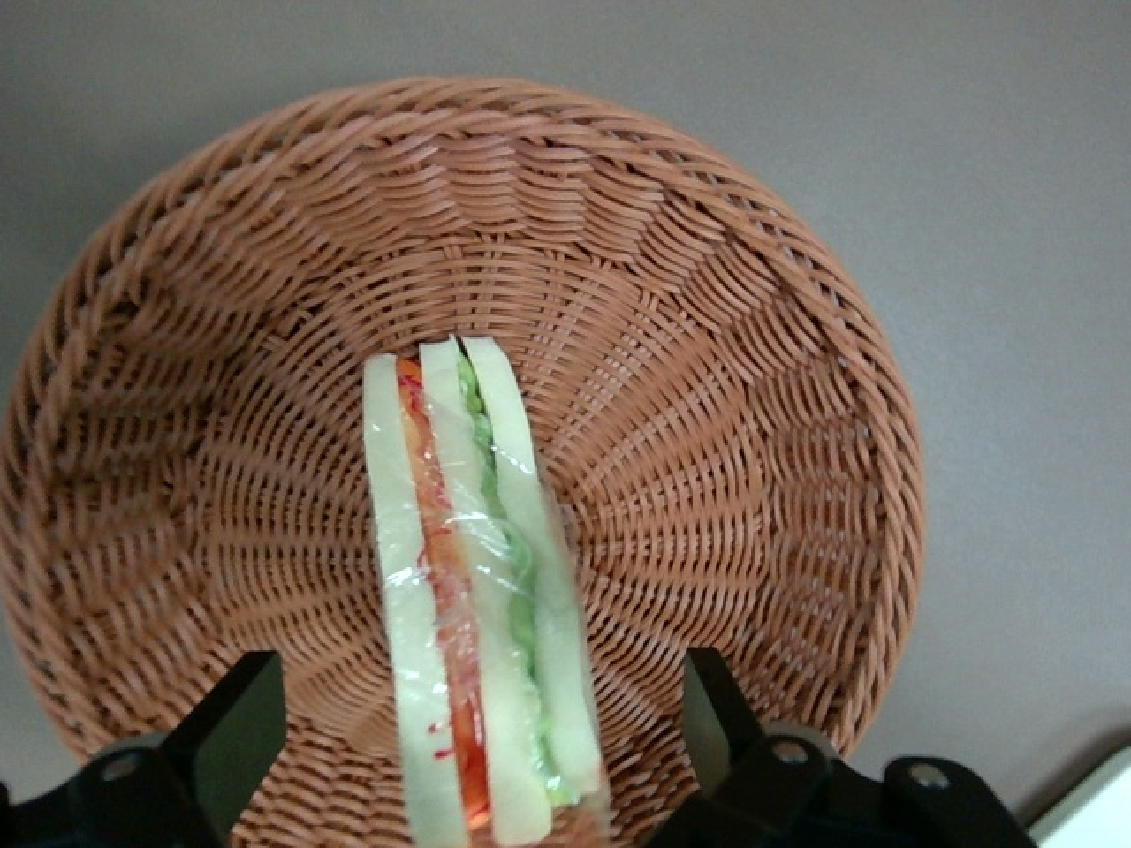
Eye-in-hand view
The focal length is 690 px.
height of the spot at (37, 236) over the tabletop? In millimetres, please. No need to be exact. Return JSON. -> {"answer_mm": 0}
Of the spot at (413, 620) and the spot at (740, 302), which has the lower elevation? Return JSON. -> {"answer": "spot at (740, 302)"}
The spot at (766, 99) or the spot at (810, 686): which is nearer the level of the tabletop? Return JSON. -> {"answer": "spot at (766, 99)"}
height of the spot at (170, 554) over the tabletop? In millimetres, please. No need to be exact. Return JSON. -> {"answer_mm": 19}
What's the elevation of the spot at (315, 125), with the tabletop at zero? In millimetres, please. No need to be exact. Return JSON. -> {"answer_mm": 53}
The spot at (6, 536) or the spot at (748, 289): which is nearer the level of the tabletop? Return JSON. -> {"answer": "spot at (748, 289)"}
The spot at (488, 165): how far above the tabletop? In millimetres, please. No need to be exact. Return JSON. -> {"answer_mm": 40}
